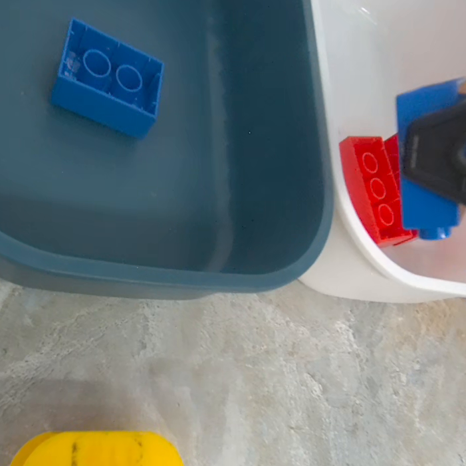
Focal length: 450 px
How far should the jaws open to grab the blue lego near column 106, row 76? 4.8 centimetres.
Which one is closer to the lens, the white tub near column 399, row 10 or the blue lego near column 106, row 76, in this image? The blue lego.
